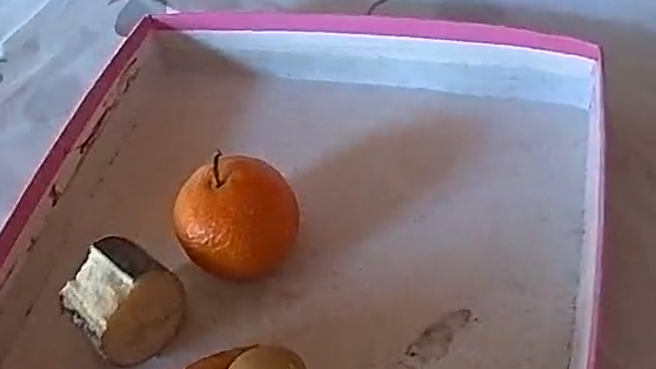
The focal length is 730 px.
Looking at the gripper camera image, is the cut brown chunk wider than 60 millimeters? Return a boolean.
False
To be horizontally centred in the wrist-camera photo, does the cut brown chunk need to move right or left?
Right.
